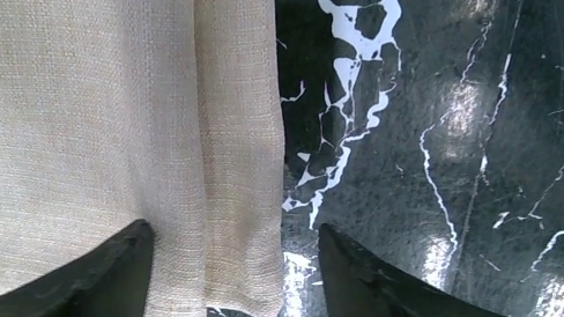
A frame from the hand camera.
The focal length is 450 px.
The left-right offset of the large plain beige woven napkin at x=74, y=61 with respect to the end effector is 0.048 meters left.
